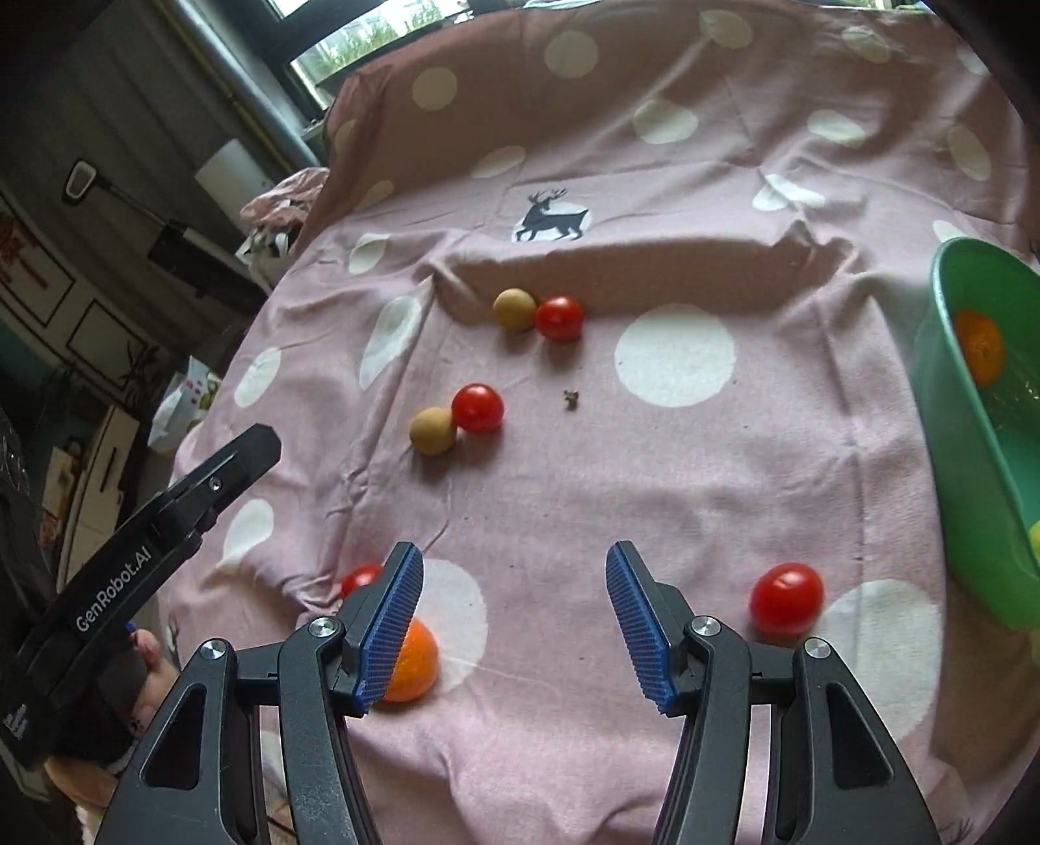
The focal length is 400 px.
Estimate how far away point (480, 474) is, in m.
0.210
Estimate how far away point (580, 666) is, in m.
0.148
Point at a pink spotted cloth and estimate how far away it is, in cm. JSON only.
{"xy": [764, 168], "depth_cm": 23.6}
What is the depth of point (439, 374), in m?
0.245
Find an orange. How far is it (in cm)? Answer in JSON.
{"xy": [413, 676], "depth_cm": 14.3}
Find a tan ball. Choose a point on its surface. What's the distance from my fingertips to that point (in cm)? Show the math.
Where the fingertips would meet: pixel (522, 556), depth ≈ 12.9 cm
Tan ball: pixel (431, 432), depth ≈ 21.1 cm
Ahead = object depth - fingertip depth = 21.1 - 12.9 = 8.2 cm
Right of the fingertips ≈ -4.8 cm
Down from the fingertips ≈ -4.4 cm
Total distance = √(ahead² + right² + down²) = √(8.2² + (-4.8)² + (-4.4)²) = 10.5 cm
